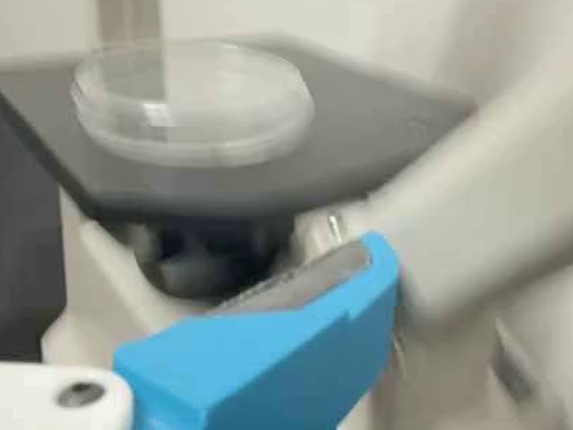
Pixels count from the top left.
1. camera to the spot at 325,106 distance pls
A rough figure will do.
27 centimetres
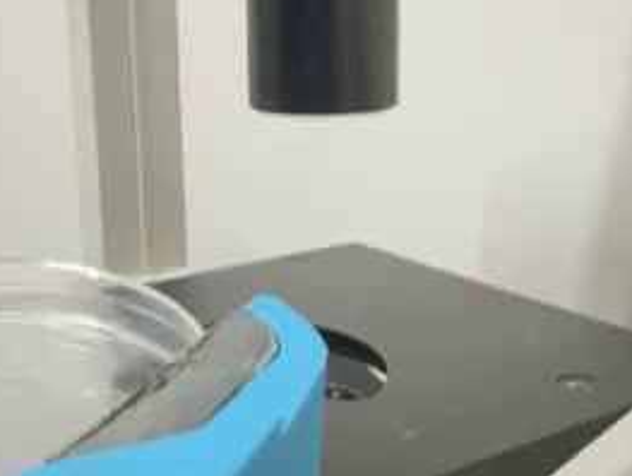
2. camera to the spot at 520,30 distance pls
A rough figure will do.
47 centimetres
